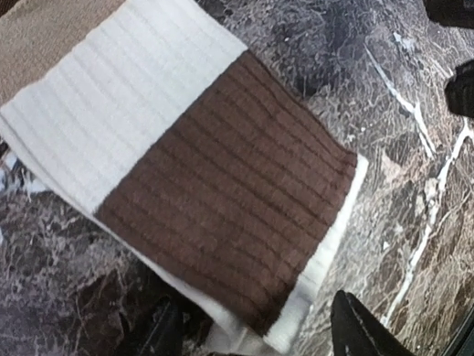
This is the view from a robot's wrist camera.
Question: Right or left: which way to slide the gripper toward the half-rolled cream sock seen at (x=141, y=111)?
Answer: Left.

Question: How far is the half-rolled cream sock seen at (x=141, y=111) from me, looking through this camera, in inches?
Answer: 3.8 inches.

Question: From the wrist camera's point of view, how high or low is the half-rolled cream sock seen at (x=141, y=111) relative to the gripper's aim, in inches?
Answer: Up by 2.2 inches.

